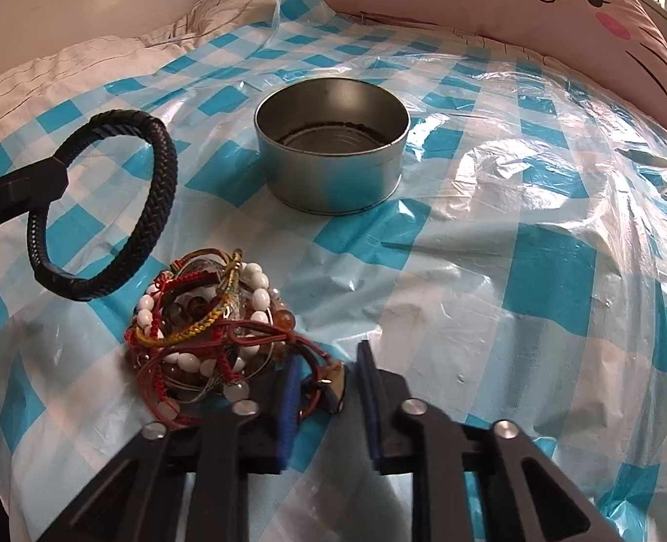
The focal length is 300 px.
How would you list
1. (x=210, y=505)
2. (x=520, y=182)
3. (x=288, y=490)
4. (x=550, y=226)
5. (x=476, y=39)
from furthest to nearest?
1. (x=476, y=39)
2. (x=520, y=182)
3. (x=550, y=226)
4. (x=288, y=490)
5. (x=210, y=505)

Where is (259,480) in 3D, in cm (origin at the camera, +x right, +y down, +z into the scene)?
(-2.7, 7.8, 8.9)

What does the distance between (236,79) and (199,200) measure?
262 millimetres

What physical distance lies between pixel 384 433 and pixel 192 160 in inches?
9.03

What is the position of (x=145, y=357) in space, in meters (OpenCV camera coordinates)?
(-0.081, 0.037, 0.108)

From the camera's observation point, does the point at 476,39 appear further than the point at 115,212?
Yes

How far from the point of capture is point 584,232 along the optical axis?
0.443ft

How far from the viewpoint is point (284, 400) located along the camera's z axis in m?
0.08

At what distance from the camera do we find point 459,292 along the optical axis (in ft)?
0.47

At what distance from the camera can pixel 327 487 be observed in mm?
88

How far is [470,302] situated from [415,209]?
7.1 centimetres

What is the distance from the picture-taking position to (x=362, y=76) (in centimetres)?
34.0

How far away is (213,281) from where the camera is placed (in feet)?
0.42

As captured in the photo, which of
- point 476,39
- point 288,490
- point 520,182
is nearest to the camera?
point 288,490

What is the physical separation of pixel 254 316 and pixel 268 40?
1.852 ft

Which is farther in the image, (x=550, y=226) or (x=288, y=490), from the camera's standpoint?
(x=550, y=226)

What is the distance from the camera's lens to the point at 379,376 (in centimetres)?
9.4

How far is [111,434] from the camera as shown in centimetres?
9.1

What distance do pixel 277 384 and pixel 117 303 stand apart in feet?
0.37

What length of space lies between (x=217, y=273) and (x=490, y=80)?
49.4 centimetres

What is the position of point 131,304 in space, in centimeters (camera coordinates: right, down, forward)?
(-11.1, 1.8, 13.9)

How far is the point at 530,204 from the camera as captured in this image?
0.16m

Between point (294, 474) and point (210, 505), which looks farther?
point (294, 474)
